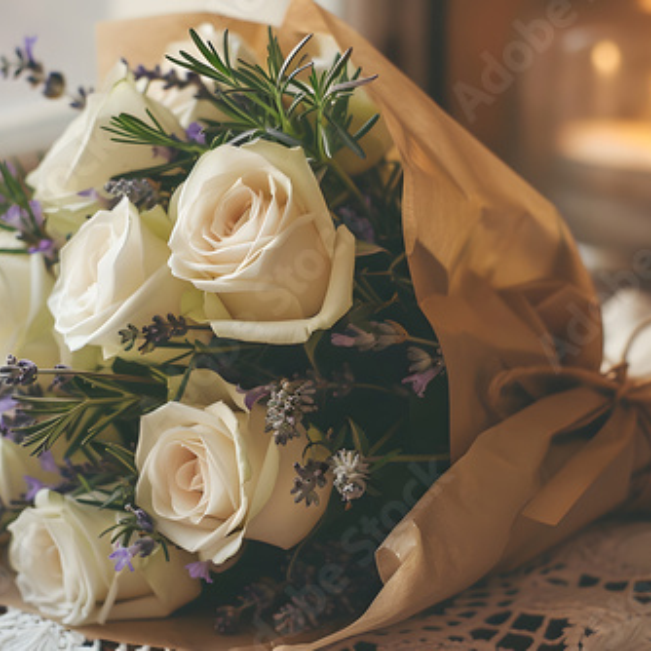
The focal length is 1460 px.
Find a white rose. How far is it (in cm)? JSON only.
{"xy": [262, 244], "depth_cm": 43.4}
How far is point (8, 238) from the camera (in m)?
0.524
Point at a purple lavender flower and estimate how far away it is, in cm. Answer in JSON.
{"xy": [371, 338], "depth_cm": 44.9}
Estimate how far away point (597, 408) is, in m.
0.527
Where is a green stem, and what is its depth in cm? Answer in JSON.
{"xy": [410, 459], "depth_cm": 47.1}
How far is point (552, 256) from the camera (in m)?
0.528
